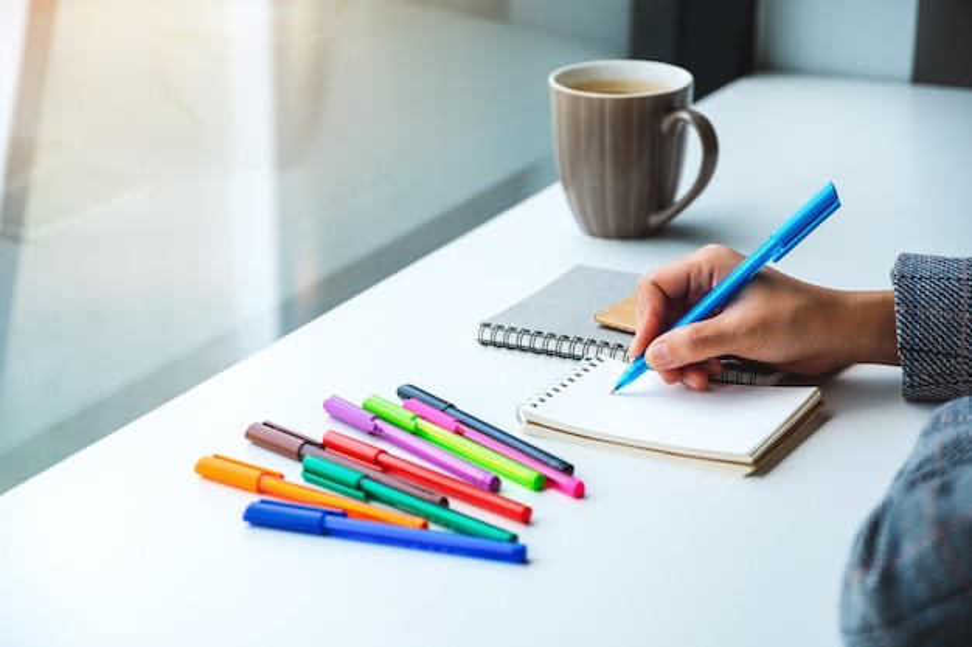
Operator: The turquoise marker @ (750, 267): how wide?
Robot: around 0.9 centimetres
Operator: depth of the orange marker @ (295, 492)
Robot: around 96.2 centimetres
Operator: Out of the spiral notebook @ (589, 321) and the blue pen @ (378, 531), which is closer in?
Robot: the blue pen
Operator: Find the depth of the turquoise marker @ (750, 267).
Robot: around 105.6 centimetres
